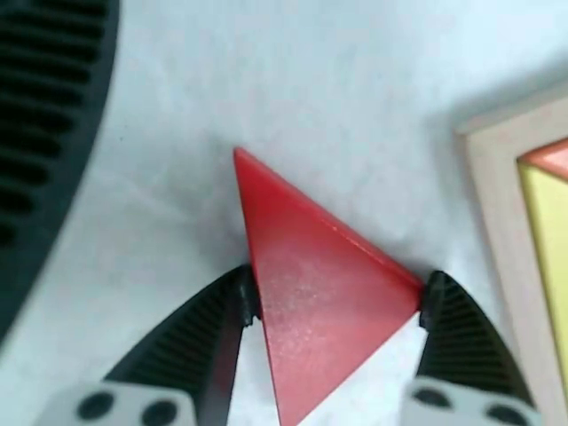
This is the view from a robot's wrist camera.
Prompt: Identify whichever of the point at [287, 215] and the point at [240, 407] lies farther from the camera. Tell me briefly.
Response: The point at [240, 407] is deeper.

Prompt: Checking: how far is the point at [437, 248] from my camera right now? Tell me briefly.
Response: About 14.2 cm from the camera.

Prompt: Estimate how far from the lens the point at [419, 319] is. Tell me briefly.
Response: Estimated at 12.7 cm.

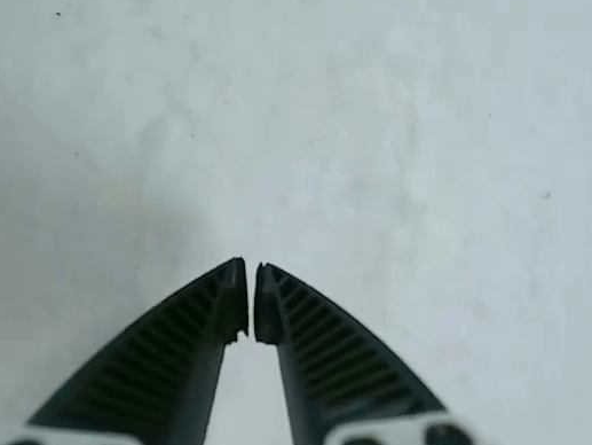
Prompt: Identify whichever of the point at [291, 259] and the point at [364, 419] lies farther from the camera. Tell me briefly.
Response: The point at [291, 259] is deeper.

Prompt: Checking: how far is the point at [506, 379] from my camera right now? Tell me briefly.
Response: About 16.5 cm from the camera.

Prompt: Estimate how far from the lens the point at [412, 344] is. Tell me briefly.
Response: Estimated at 16.1 cm.

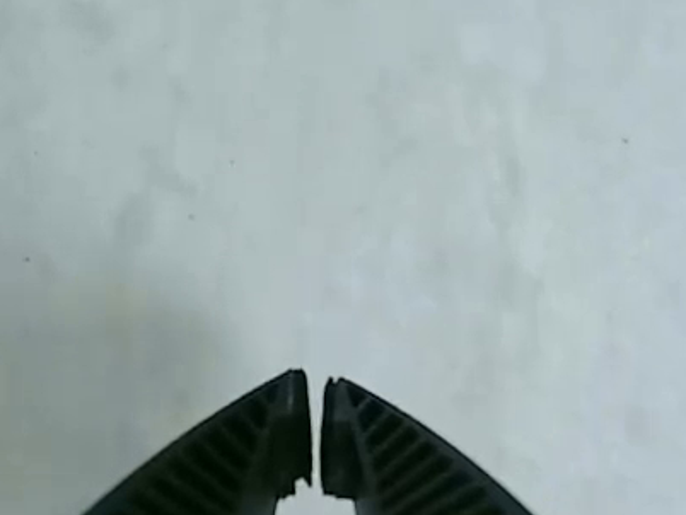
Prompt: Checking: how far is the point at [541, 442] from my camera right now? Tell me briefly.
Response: About 15.7 cm from the camera.

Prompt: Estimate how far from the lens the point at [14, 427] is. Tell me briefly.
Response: Estimated at 14.9 cm.

